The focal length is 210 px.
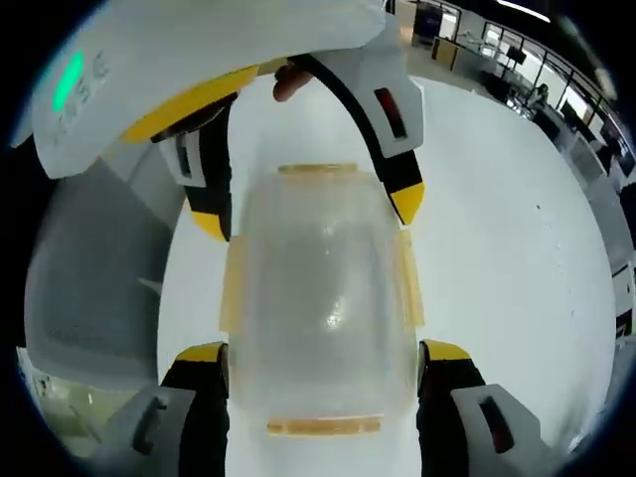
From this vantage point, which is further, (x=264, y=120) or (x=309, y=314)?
(x=264, y=120)

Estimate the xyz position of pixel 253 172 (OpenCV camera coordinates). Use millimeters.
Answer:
(-90, -96, 257)

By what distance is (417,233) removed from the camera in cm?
21.3

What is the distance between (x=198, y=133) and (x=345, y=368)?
6.69 inches

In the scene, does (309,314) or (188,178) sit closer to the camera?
(188,178)

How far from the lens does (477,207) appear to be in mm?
229

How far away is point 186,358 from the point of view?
7.2 cm

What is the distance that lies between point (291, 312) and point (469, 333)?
0.180 meters

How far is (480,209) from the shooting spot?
22.7 centimetres

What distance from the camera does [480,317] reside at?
6.66 inches

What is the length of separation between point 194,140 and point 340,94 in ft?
0.223

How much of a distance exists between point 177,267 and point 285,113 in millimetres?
306

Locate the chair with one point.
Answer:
[89,278]

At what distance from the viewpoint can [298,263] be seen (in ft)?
0.557

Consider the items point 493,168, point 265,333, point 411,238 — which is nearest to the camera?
point 265,333

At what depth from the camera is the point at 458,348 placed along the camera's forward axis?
80 millimetres

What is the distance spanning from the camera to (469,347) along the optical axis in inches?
6.19

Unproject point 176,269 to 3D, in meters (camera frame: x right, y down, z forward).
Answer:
(-0.169, 0.029, 0.202)
